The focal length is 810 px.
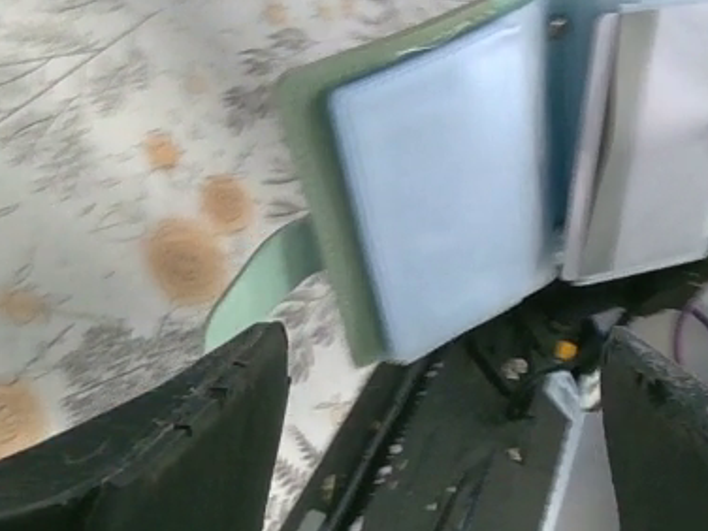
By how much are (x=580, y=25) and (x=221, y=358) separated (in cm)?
13.6

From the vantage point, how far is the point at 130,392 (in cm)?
33.0

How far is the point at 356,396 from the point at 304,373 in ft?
0.114

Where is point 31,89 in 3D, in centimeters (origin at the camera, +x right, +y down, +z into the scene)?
(-13.1, -7.2, 34.6)

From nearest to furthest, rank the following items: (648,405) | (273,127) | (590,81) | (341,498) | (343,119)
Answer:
(648,405) < (343,119) < (590,81) < (341,498) < (273,127)

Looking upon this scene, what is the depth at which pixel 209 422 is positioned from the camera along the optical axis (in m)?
0.101

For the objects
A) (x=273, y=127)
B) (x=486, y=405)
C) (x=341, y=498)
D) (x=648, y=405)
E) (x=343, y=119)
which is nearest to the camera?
(x=648, y=405)

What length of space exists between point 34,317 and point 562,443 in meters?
0.343

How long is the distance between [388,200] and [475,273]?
4.4 cm

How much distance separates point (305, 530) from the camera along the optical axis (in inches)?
14.45

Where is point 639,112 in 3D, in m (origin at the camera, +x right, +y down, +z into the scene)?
(0.080, -0.043, 0.218)

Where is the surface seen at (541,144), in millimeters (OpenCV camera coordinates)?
(53, -34, 223)

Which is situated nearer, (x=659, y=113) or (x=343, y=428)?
(x=659, y=113)

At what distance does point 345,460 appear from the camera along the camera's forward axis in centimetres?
39.6

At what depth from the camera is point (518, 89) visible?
20.6 cm

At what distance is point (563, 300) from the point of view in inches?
20.60

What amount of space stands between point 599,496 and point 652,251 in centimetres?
33.2

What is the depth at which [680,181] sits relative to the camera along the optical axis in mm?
237

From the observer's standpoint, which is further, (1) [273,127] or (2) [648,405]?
(1) [273,127]

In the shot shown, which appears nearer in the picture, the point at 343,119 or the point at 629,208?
the point at 343,119

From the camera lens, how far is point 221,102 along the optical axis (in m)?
0.418

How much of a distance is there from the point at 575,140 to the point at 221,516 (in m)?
0.157

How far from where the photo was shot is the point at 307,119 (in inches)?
7.25
